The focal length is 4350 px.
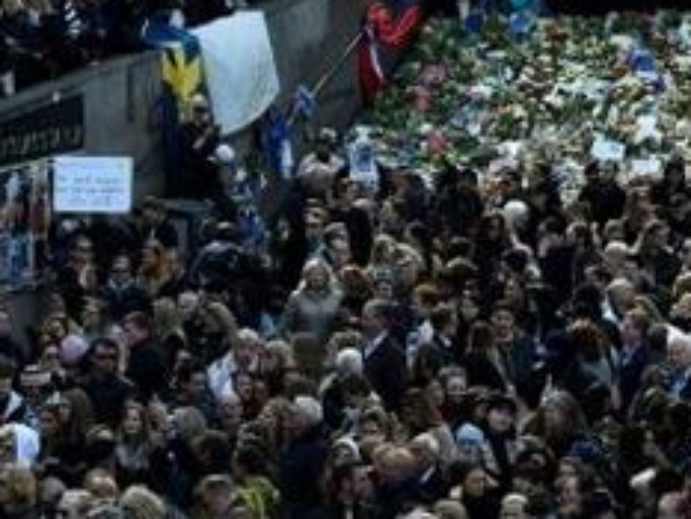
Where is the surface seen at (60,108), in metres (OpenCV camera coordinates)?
(-2.28, -1.21, 34.77)

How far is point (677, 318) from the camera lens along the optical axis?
2399cm

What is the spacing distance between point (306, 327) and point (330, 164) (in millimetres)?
10034

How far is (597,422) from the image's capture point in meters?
21.4

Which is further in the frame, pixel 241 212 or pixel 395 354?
pixel 241 212

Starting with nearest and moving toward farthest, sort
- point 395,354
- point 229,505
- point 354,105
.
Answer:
point 229,505
point 395,354
point 354,105

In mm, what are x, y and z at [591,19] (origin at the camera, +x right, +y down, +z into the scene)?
(2391, -2334, 42357)

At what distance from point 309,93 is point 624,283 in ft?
51.2

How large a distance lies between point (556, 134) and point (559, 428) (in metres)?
19.3

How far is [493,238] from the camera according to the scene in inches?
1092

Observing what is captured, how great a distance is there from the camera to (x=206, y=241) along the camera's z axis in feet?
102

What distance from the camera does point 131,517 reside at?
56.8 ft

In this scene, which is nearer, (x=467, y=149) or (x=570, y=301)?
(x=570, y=301)

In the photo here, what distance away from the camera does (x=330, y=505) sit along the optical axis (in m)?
18.6

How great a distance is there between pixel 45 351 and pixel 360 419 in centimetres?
524

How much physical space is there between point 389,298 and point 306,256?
19.2ft

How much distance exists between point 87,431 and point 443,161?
17495 millimetres

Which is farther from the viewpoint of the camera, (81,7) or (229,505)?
(81,7)

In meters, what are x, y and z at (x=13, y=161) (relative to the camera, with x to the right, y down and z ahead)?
(-2.54, -0.75, 33.27)

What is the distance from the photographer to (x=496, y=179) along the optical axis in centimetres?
3368

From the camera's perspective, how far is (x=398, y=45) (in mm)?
42447

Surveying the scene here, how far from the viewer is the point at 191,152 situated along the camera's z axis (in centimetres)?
3679

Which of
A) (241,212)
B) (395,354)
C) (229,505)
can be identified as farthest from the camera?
(241,212)
